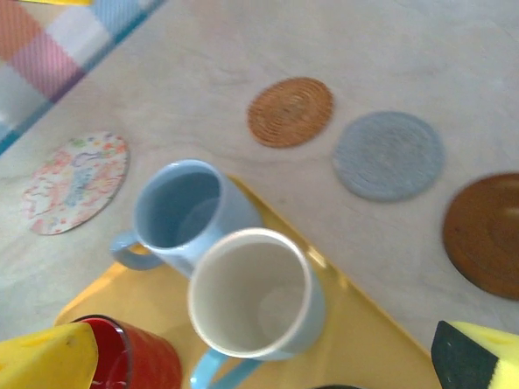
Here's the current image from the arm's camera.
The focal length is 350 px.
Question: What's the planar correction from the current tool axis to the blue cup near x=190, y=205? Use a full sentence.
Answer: The alignment correction needed for the blue cup near x=190, y=205 in the gripper's own frame is 7.7 centimeters to the left and 8.5 centimeters down.

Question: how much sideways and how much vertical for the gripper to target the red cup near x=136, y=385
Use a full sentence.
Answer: Before approaching the red cup near x=136, y=385, the arm must first move 8.9 centimeters to the left and 14.4 centimeters down.

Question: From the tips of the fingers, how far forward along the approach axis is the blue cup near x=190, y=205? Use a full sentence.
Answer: For the fingertips to be even with the blue cup near x=190, y=205, the arm must advance 26.5 centimeters.

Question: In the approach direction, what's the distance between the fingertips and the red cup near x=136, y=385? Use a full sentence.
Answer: Only counting the approach direction, the red cup near x=136, y=385 is forward of the fingertip plane by 9.3 centimeters.

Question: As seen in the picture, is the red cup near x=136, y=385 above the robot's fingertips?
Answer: No.

